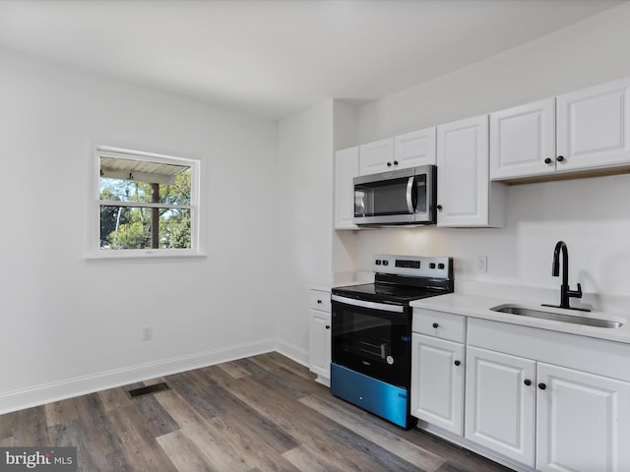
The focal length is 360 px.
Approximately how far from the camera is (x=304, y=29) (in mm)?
2303

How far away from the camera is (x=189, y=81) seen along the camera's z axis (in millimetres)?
3092

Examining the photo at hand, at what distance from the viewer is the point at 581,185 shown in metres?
2.20

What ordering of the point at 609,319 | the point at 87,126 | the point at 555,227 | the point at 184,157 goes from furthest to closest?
the point at 184,157 > the point at 87,126 > the point at 555,227 > the point at 609,319

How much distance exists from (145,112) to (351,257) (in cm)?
231

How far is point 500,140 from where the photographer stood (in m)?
2.27

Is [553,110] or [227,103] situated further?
[227,103]

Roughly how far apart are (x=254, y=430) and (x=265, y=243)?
2.06m

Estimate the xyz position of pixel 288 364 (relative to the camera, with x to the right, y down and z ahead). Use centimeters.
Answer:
(-26, 129, 365)

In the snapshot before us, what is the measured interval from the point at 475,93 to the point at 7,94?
3.42m

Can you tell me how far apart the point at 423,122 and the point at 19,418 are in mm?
3728

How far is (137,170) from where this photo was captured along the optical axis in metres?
3.29

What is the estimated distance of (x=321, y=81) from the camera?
10.1ft

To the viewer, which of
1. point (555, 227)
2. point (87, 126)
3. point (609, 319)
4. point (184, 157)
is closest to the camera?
point (609, 319)

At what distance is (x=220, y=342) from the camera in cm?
371

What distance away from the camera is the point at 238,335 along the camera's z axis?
3836mm

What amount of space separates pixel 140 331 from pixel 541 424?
302 cm

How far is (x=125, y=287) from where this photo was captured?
314cm

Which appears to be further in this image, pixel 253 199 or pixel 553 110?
pixel 253 199

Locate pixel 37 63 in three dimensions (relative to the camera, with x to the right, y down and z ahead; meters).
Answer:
(-2.08, -1.30, 2.73)

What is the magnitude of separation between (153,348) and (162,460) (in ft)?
4.51

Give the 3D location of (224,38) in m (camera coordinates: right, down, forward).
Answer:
(-0.60, -1.31, 2.42)
